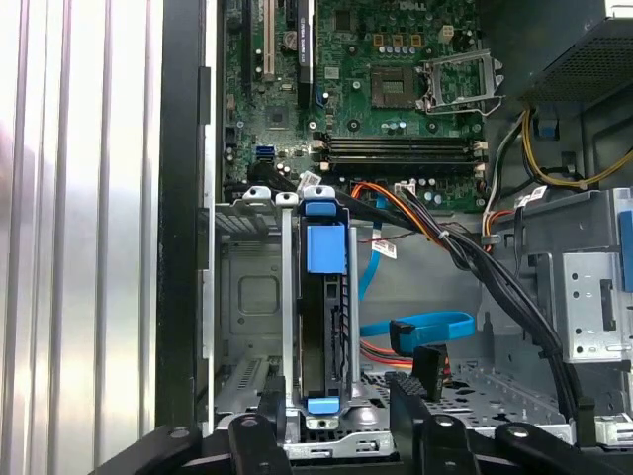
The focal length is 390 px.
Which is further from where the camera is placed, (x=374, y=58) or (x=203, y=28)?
(x=374, y=58)

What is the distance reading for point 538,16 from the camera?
29.9 centimetres

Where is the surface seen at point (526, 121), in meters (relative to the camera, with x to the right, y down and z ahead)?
(0.196, -0.113, 0.359)

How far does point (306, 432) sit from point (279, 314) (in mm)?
162

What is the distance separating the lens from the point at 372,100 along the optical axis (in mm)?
367

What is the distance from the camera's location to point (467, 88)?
37.4 cm

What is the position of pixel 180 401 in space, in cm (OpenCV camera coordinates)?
(-6.5, 7.6, 18.8)

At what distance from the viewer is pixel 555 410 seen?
234 mm

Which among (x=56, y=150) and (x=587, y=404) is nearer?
(x=587, y=404)

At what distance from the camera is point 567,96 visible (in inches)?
13.36

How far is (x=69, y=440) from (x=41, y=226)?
7.72 inches

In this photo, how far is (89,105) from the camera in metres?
0.373

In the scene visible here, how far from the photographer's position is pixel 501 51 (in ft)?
1.155

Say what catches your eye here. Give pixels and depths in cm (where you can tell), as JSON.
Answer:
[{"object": "disk", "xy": [326, 317], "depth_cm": 21.7}, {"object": "blue SATA cable", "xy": [425, 327]}]

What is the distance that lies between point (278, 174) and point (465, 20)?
0.258 meters

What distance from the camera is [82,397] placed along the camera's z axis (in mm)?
349

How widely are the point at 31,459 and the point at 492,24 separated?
0.578 m
